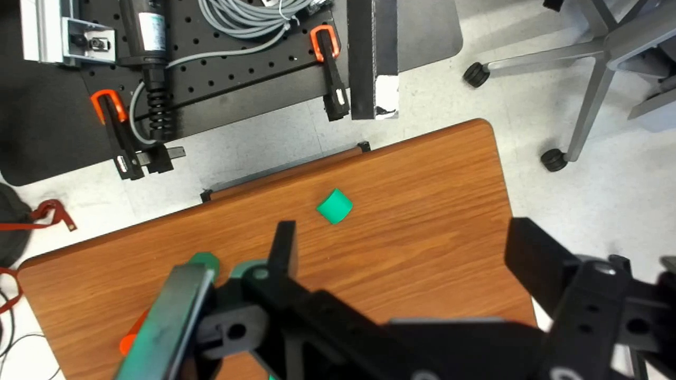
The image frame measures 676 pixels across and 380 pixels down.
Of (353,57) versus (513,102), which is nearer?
(353,57)

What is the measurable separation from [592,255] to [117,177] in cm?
152.1

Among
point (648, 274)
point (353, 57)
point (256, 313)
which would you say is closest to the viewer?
point (256, 313)

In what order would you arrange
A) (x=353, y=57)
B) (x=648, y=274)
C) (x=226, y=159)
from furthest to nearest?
(x=648, y=274) > (x=226, y=159) > (x=353, y=57)

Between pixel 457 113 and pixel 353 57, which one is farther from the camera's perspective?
pixel 457 113

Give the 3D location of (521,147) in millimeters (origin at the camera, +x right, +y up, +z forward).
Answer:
(565, 137, 1202)

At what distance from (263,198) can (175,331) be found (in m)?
0.37

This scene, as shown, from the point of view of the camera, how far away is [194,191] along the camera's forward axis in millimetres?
1166

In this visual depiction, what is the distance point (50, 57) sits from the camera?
42.0 centimetres

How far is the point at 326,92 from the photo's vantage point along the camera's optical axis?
0.49 meters

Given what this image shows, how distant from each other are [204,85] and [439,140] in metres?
0.29

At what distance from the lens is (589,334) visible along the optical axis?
84 mm

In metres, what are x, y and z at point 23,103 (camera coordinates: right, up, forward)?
(-0.382, 0.107, 0.470)

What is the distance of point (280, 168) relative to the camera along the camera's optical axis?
1167 millimetres

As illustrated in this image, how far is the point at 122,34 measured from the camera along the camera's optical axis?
17.58 inches

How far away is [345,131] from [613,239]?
959 mm

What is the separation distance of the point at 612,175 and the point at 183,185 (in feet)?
4.39

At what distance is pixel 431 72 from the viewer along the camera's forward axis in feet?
3.75

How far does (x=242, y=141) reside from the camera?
1.14m

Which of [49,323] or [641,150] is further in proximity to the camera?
[641,150]

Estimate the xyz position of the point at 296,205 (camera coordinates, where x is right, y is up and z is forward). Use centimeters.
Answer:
(-5.1, -1.6, 46.2)

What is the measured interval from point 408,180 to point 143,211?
3.218ft

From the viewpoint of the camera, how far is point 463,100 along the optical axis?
116.4 cm
